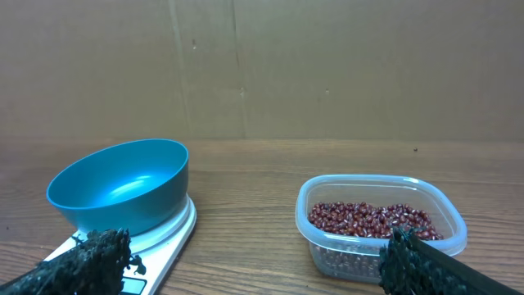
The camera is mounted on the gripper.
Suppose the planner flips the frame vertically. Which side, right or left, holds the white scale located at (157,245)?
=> left
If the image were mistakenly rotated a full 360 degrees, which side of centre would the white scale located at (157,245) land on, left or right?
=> left
